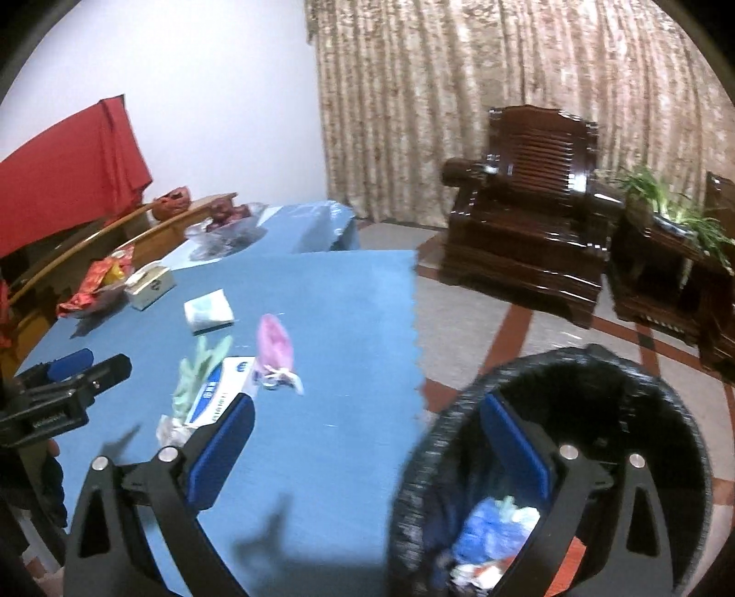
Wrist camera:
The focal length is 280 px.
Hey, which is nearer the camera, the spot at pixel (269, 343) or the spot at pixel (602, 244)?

The spot at pixel (269, 343) sits closer.

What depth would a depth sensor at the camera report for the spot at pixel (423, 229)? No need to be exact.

Approximately 84 inches.

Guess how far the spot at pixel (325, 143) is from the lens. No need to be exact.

About 91 inches from the camera.

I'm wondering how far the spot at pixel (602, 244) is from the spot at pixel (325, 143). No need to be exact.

That's roughly 95 inches.

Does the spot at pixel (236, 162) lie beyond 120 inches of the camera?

no

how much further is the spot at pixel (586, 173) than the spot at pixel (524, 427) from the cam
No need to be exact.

I'd say 40 inches.

